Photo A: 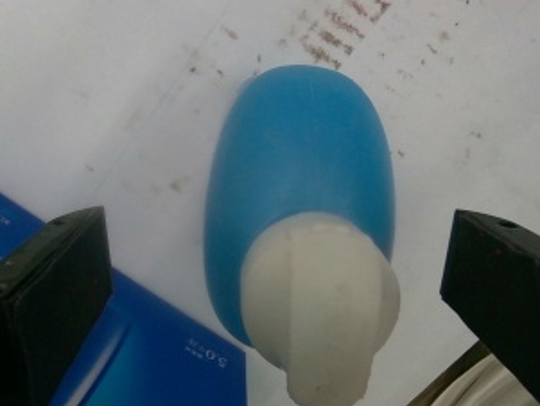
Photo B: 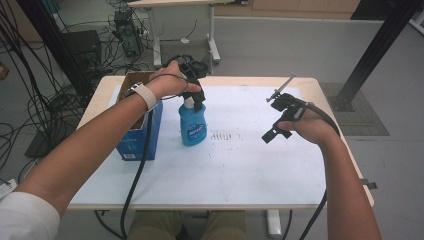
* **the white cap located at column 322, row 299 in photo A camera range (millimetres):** 75
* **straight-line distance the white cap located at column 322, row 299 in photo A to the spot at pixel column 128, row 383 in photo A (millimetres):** 173
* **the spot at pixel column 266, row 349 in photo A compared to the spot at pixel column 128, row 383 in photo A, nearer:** spot at pixel column 266, row 349 in photo A
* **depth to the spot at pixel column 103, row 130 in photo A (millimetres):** 253
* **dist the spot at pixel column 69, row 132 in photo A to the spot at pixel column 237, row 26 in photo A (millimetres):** 132
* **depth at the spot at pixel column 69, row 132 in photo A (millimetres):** 251
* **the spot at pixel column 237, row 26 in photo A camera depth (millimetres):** 245
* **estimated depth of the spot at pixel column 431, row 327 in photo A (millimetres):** 322
